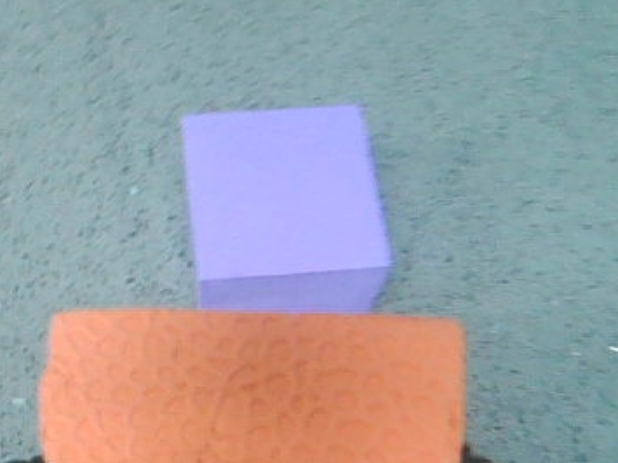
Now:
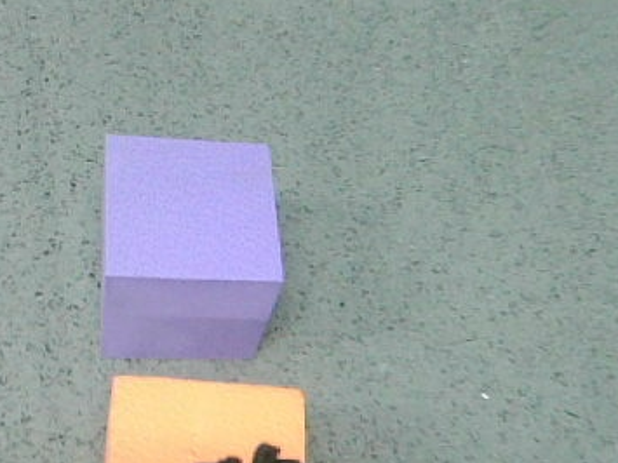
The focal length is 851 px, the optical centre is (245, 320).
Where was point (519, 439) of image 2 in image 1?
out of view
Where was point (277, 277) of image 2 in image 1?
[381, 262]
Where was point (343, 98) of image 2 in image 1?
[432, 15]
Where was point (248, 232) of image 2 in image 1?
[346, 211]
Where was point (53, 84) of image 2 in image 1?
[116, 41]
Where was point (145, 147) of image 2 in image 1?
[226, 124]
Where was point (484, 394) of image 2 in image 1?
[611, 344]
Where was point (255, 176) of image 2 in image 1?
[348, 144]
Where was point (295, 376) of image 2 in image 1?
hidden
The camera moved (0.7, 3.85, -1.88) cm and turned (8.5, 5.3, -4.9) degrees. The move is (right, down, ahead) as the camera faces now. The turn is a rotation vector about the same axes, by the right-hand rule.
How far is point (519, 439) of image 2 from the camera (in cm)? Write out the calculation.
In image 1: out of view, so can't triangulate
Estimated depth ~ 34.5 cm
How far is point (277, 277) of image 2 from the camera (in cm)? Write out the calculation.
In image 1: (381, 262)
Lens distortion: small
Without the rotation = (381, 262) rotated by (-8.5, -5.3, 4.9) degrees = (300, 397)
Disparity in y = 397 - 277 = 120 px
Pixels from centre = 397 - 320 = 77 px
Depth = (focal length * move down - pixels from centre * move ahead) / disparity = (851 * 3.85 - 77 * (-1.88)) / 120 = (3276.35 - (-144.76)) / 120 = 3421.11 / 120 = 28.5 cm
